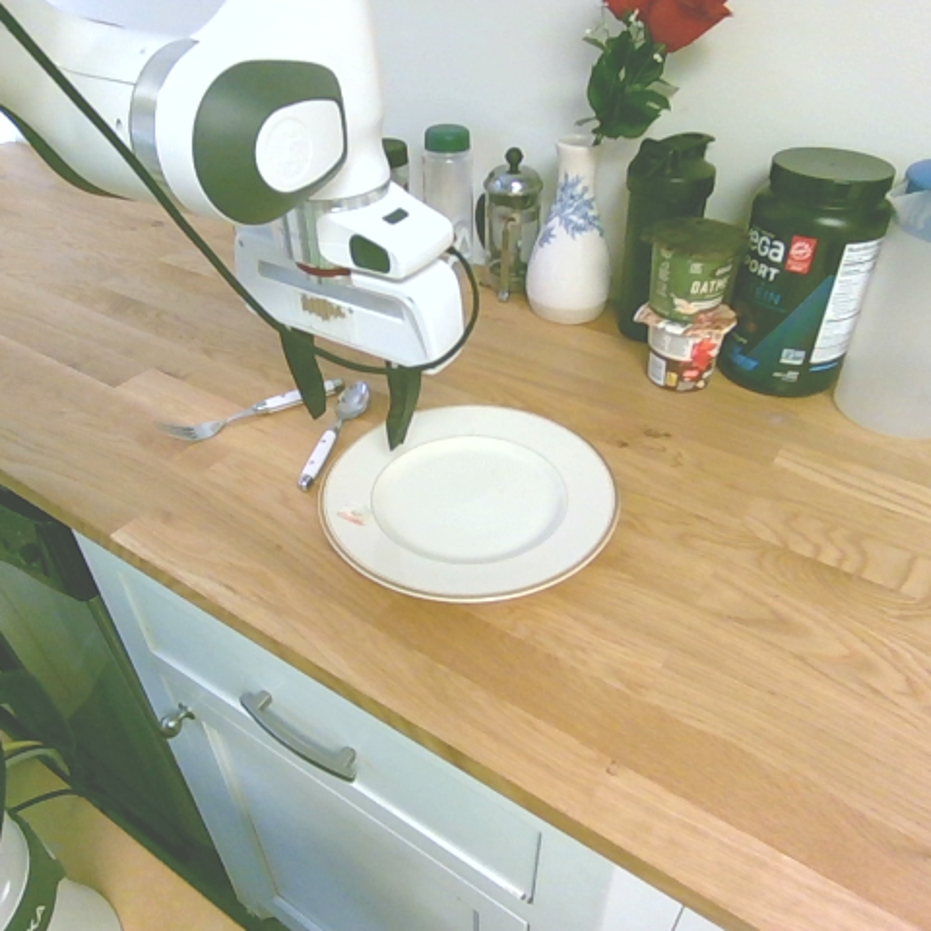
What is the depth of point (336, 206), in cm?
50.4
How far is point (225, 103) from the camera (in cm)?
38.8
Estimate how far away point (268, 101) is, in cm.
39.6
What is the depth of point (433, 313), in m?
0.527
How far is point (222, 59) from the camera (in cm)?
39.3
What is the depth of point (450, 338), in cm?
55.3
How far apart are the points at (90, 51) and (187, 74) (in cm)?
7.7
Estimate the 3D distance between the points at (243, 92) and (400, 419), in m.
0.285
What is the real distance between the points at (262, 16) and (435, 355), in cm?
22.9
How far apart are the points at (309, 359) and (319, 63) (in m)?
0.260
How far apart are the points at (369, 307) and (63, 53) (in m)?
0.232
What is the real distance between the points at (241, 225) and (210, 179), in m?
0.209
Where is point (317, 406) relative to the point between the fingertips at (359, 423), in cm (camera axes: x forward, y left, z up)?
0.4, 3.8, 1.6
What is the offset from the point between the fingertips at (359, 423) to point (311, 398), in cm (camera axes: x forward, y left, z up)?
-0.1, 4.2, 2.2
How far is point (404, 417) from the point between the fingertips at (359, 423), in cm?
6.1
